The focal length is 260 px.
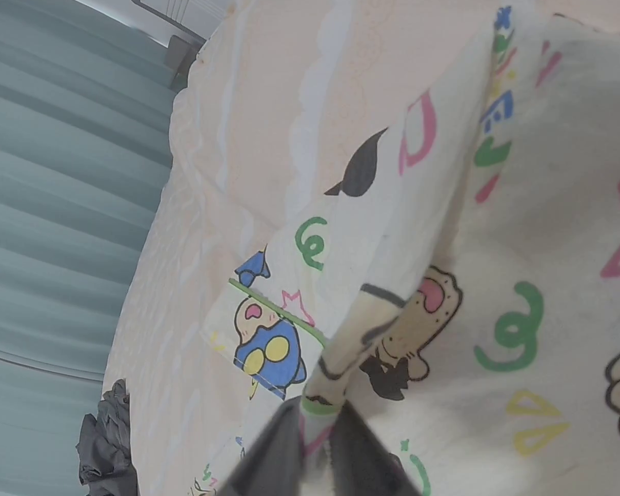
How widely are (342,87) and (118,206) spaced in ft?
4.303

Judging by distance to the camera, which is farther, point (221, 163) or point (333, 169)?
point (221, 163)

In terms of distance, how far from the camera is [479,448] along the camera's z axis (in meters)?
0.059

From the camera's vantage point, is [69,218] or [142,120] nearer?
[69,218]

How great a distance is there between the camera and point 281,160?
11.8 centimetres

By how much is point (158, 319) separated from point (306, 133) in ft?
1.507

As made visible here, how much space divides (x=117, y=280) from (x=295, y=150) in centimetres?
139.3

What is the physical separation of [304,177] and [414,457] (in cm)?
11.4

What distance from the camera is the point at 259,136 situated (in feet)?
0.413

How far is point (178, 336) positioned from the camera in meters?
0.310

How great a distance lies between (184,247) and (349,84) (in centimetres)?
35.4

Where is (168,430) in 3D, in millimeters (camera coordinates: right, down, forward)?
(-180, 231, 268)

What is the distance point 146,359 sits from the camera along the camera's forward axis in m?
0.431

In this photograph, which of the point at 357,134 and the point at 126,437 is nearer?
the point at 357,134

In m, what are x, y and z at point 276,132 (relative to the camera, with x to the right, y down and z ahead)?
(-0.015, -0.054, 0.117)

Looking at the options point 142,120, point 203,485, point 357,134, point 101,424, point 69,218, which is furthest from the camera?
point 142,120

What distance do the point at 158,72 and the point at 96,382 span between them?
5.538ft

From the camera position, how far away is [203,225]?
329 mm

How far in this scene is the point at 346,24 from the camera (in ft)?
0.305

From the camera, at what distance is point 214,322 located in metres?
0.142

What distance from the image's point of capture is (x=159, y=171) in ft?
3.694

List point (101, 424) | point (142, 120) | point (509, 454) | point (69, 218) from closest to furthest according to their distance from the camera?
point (509, 454) → point (101, 424) → point (69, 218) → point (142, 120)

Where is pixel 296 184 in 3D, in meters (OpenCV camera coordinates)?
(-0.006, -0.028, 0.115)
